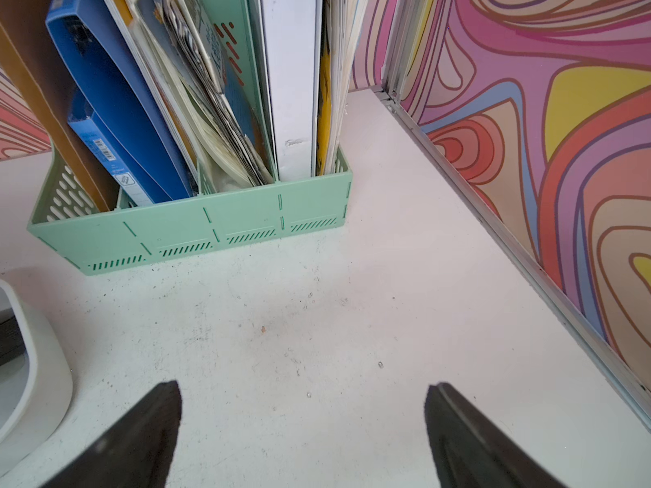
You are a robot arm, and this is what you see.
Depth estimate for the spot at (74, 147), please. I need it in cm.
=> approx. 21.3 cm
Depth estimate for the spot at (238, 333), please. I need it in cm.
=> approx. 29.2 cm
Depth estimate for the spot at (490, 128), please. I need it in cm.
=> approx. 43.5 cm
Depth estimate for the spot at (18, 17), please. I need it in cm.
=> approx. 16.4 cm
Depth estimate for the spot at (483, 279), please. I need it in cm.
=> approx. 34.8 cm
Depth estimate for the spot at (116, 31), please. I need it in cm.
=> approx. 20.4 cm
